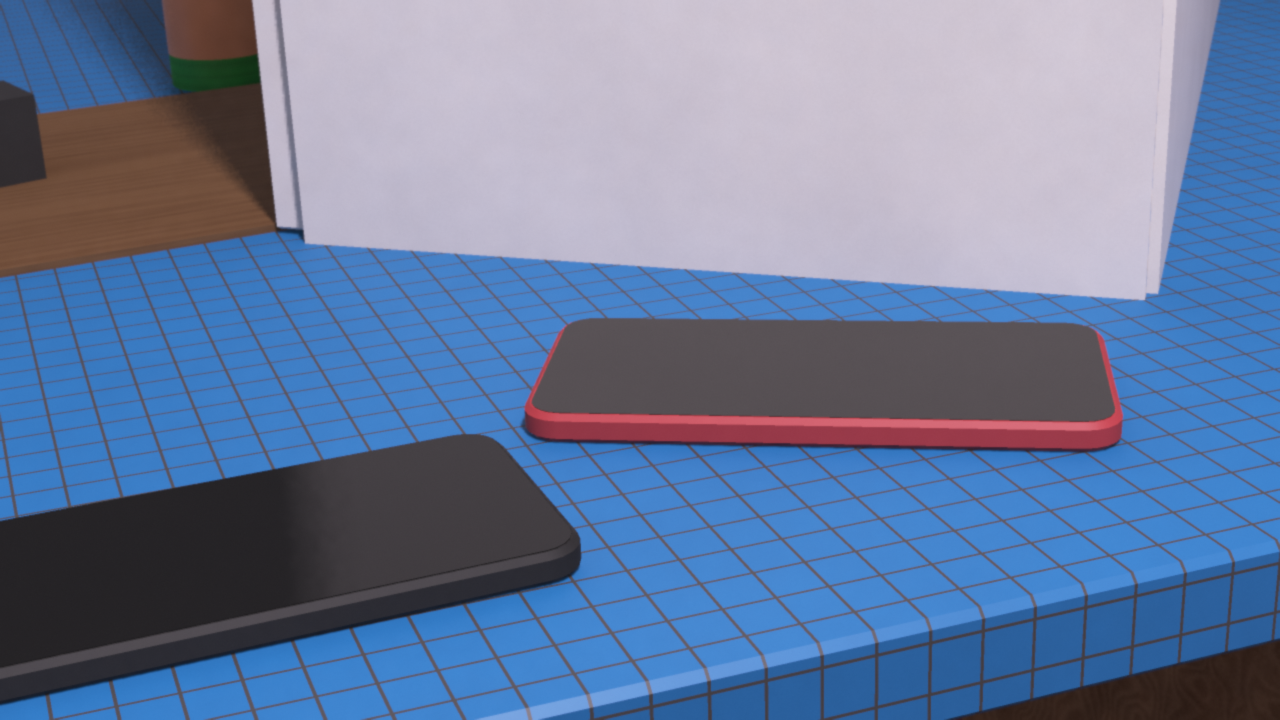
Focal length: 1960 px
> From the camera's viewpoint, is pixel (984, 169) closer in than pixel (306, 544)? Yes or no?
No.
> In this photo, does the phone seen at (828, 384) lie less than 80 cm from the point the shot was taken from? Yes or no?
Yes.
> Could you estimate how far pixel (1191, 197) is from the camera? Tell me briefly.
About 69.8 cm from the camera.
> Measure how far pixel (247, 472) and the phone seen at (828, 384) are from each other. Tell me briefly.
Estimated: 15.5 cm.
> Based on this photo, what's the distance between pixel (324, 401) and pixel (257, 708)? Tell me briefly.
Around 16.3 cm.
